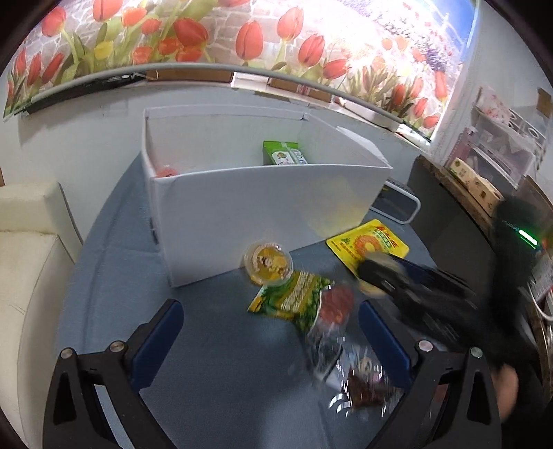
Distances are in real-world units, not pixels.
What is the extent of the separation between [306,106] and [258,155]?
22.8 centimetres

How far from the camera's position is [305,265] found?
0.813 ft

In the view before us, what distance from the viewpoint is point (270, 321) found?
19.0cm

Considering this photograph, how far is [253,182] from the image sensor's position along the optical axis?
145mm

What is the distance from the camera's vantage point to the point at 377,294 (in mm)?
239

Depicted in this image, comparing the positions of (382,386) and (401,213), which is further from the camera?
(401,213)

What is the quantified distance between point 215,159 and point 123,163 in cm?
34.6

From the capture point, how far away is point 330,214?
0.240 m

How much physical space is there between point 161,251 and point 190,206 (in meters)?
0.049

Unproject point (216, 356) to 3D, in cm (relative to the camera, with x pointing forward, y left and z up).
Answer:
(15.4, 4.7, -9.8)

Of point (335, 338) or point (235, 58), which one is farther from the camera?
point (235, 58)

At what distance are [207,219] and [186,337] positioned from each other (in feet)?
0.336

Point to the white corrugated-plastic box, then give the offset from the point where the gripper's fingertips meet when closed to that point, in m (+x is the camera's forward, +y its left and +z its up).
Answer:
(262,207), offset (0.039, 0.008, 0.060)

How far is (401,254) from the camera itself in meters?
0.285

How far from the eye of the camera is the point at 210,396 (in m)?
0.128

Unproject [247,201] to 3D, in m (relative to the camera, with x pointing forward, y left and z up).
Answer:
(0.156, 0.019, 0.028)

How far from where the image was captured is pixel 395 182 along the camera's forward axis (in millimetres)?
358

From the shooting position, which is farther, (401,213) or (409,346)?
(401,213)
